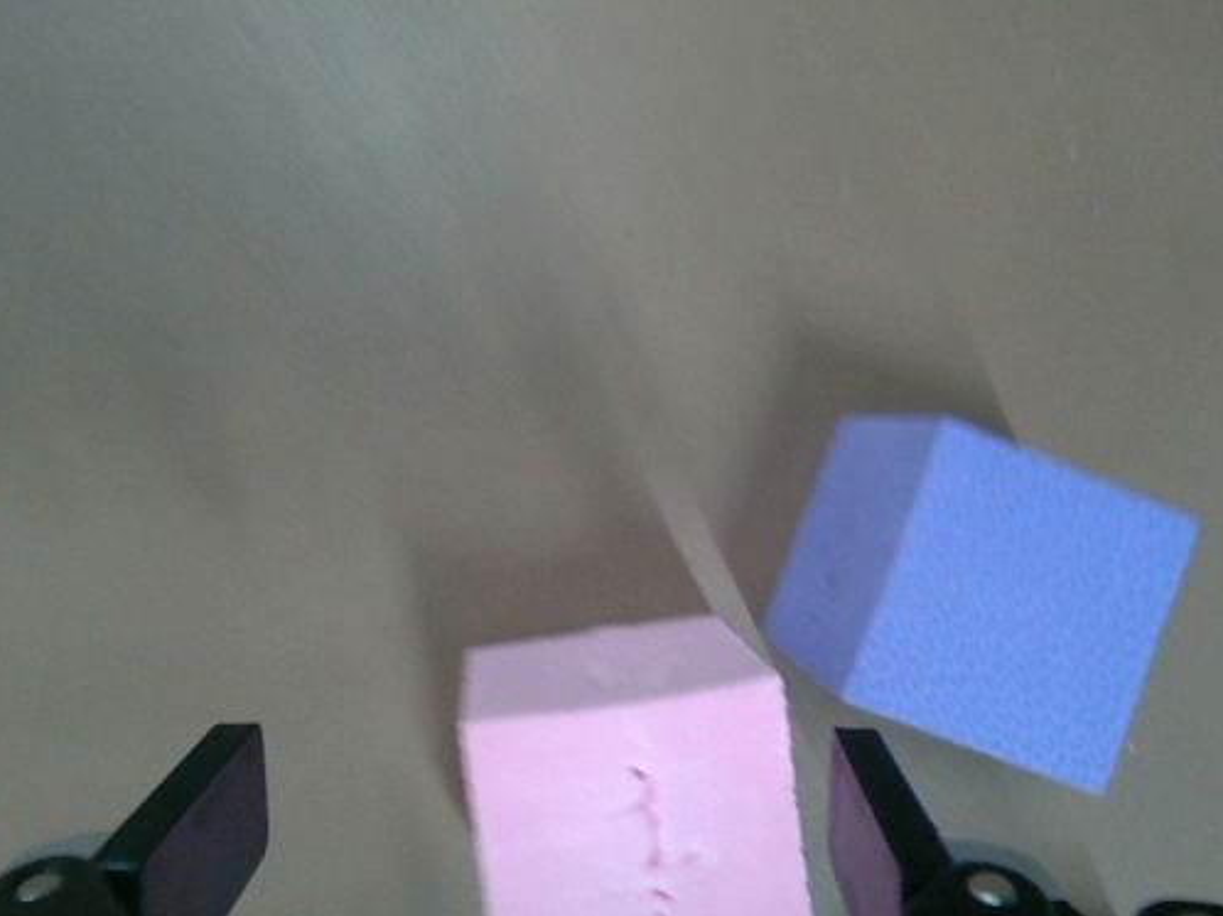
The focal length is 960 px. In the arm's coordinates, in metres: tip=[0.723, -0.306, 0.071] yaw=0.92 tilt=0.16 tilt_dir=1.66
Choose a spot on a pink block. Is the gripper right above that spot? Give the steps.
Pink block: at (629, 777)
Spot straight below the gripper: (542, 751)
Offset right in the picture ~ 0.016 m
Offset up in the picture ~ -0.005 m
Picture right, in the arm's axes = (cos(yaw), sin(yaw)) = (cos(0.92), sin(0.92)) = (0.606, 0.796)
Picture up, in the arm's axes = (-sin(yaw), cos(yaw)) = (-0.796, 0.606)
Move = offset right * picture right + offset up * picture up = 0.016 * (0.606, 0.796) + (-0.005) * (-0.796, 0.606) = (0.014, 0.010) m
Goal = tip + move = (0.723, -0.306) + (0.014, 0.010) = (0.737, -0.296) m
Length of the move = sqrt(0.014**2 + 0.010**2) = 0.017 m
Lined up (within 0.02 m)? 0.017 < 0.02, so yes
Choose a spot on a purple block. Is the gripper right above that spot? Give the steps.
Purple block: at (978, 593)
Spot straight below the gripper: (542, 751)
Offset right in the picture ~ 0.086 m
Offset up in the picture ~ 0.027 m
Picture right, in the arm's axes = (cos(yaw), sin(yaw)) = (cos(0.92), sin(0.92)) = (0.606, 0.796)
Picture up, in the arm's axes = (-sin(yaw), cos(yaw)) = (-0.796, 0.606)
Move = offset right * picture right + offset up * picture up = 0.086 * (0.606, 0.796) + 0.027 * (-0.796, 0.606) = (0.031, 0.085) m
Goal = tip + move = (0.723, -0.306) + (0.031, 0.085) = (0.754, -0.221) m
Length of the move = sqrt(0.031**2 + 0.085**2) = 0.090 m
Lined up (within 0.02 m)? 0.090 >= 0.02, so no
